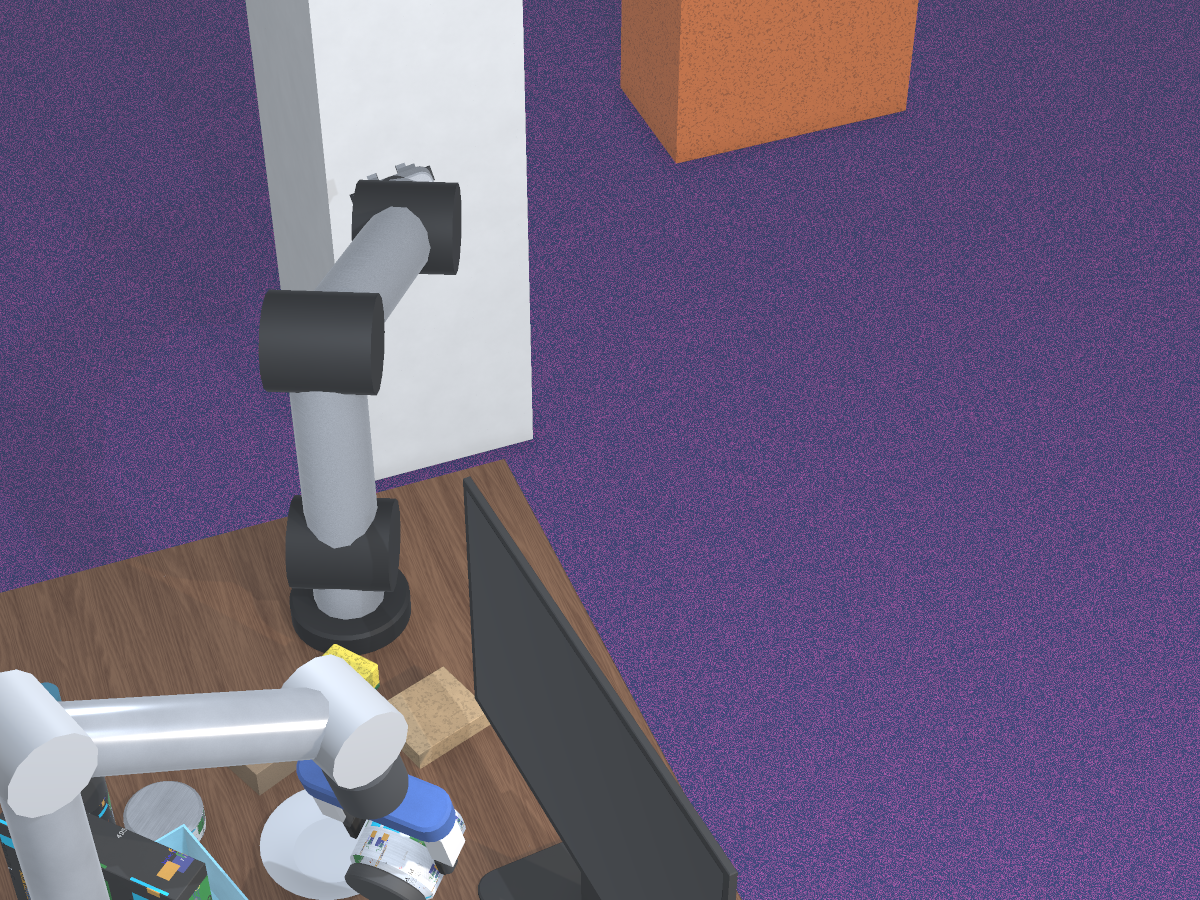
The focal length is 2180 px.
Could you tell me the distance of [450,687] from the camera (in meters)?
2.48

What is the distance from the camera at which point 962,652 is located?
3.45 m

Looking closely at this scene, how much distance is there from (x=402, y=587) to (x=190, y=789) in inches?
14.48

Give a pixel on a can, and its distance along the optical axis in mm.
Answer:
(165, 810), 2337 mm

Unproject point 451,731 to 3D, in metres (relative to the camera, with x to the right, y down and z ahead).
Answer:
(-0.166, 0.314, 2.431)

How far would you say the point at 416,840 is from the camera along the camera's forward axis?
6.408 feet

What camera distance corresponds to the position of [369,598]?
2.54 metres

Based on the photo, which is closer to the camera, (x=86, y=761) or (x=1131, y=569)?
(x=86, y=761)

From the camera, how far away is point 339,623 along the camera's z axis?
253.8 centimetres

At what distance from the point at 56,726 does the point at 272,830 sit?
2.754ft

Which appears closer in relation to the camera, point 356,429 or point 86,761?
point 86,761

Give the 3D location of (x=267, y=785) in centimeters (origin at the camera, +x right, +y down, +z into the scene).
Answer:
(-36.6, 36.9, 239.7)

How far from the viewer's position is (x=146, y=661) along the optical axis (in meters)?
2.54

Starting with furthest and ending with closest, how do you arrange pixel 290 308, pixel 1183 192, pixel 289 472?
pixel 1183 192, pixel 289 472, pixel 290 308

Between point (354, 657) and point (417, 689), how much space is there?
0.275 ft

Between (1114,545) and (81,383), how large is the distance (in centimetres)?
183.4

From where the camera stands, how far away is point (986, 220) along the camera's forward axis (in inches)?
168.80

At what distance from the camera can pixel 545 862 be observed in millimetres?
2319
